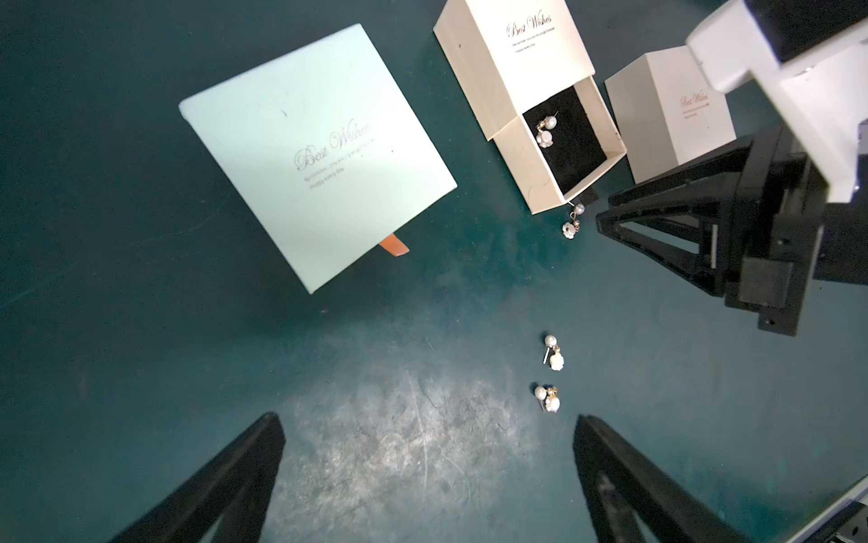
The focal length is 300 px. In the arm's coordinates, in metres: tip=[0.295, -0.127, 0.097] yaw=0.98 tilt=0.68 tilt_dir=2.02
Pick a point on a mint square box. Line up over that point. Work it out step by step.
Mint square box: at (313, 155)
Spot straight below the gripper: (375, 374)
Offset right in the image: about -0.037 m
Offset up in the image: about 0.099 m
Image right, in the arm's axes = (cos(yaw), sin(yaw)) = (cos(0.98), sin(0.98)) = (0.557, 0.830)
Image up, in the arm's axes = (-sin(yaw), cos(yaw)) = (-0.830, 0.557)
Move = offset right * image right + offset up * image up = -0.037 * (0.557, 0.830) + 0.099 * (-0.830, 0.557) = (-0.103, 0.024) m
Target = tip + move = (0.295, -0.127) + (-0.103, 0.024) = (0.192, -0.103) m
Length of the move = sqrt((-0.103)^2 + 0.024^2) = 0.106 m
Lined up before moving (within 0.02 m)? 0.106 >= 0.02, so no
